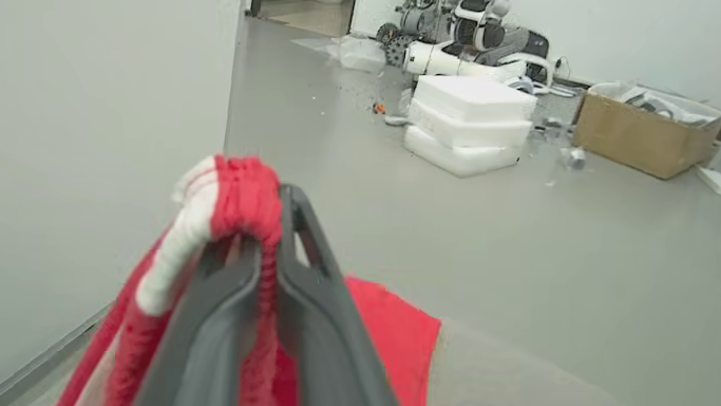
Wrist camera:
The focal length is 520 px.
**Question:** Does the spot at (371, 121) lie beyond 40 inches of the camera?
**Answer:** yes

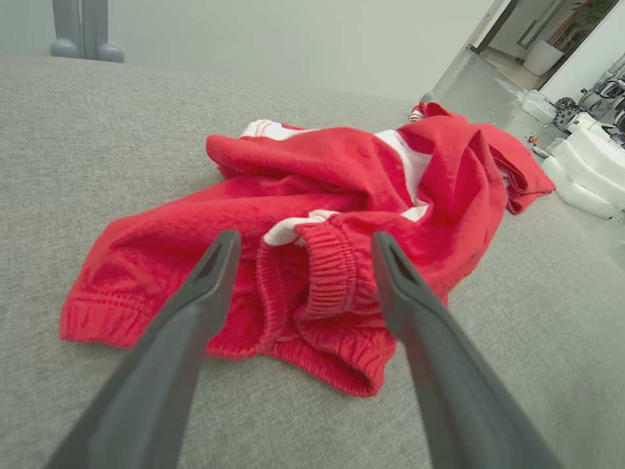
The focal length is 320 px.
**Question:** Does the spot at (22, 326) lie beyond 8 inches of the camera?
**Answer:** no

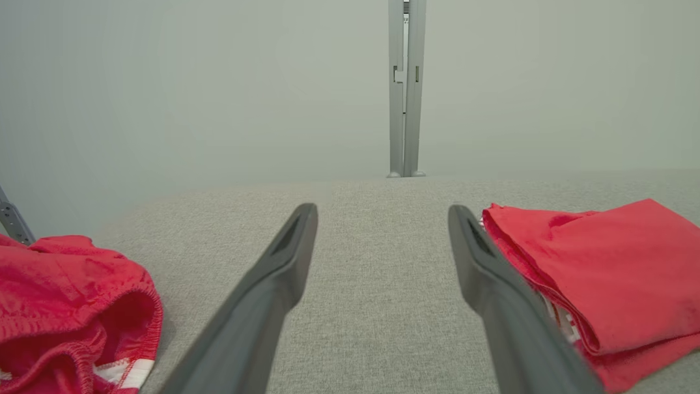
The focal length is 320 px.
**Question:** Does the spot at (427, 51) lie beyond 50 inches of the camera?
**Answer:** no

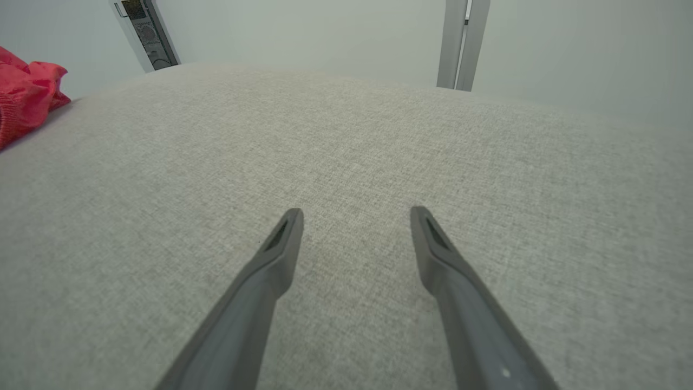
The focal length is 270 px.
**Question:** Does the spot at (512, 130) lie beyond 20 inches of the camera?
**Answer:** no

